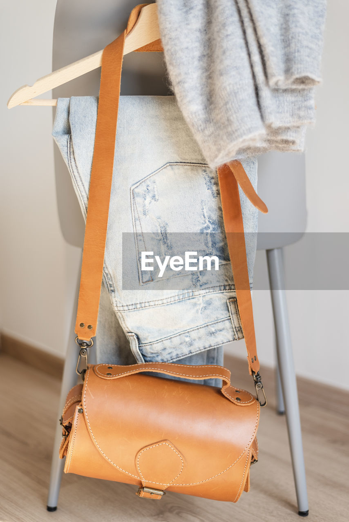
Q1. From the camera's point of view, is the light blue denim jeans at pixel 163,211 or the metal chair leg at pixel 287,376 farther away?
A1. the metal chair leg

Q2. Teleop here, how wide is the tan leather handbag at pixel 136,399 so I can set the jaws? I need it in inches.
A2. 8.8 in

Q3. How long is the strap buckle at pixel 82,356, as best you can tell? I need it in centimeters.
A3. 5.2 cm

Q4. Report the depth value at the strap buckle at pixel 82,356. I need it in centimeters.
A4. 89.6 cm

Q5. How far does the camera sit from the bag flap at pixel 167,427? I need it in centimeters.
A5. 84.8 cm

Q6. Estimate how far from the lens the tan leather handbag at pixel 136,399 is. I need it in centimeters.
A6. 85.9 cm

